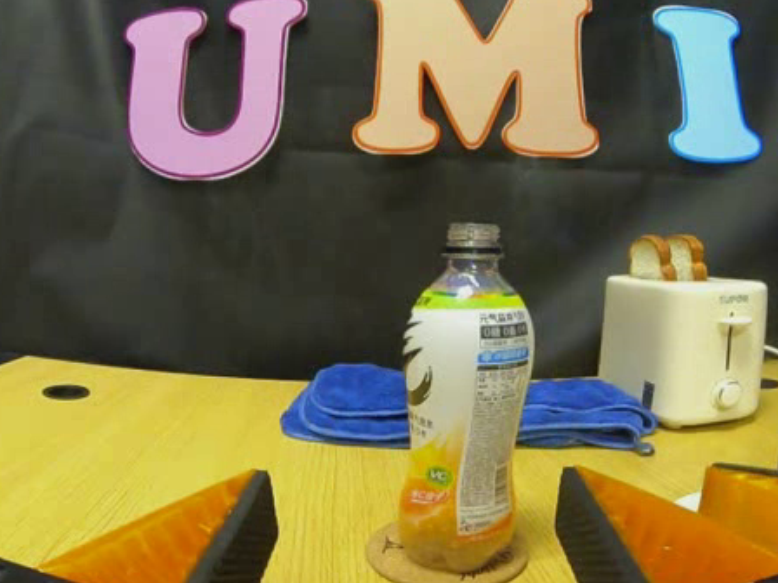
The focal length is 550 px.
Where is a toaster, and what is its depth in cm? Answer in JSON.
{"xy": [685, 327], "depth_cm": 46.8}
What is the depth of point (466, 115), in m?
0.735
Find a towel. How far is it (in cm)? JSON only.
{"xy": [584, 413], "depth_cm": 46.2}
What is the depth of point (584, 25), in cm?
78.5
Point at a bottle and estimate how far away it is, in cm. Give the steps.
Position in the image: (468, 335)
Opposite edges: (407, 395), (523, 399)
Apparent size = √((523 − 407)² + (399 − 395)²) = 116 px
Physical size ≈ 5.2 cm
Distance = focal length × physical size ÷ apparent size = 550 × 5.2 ÷ 116 = 24.7 cm
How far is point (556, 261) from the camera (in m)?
0.755
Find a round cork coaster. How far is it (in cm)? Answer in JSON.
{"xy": [384, 552], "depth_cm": 25.7}
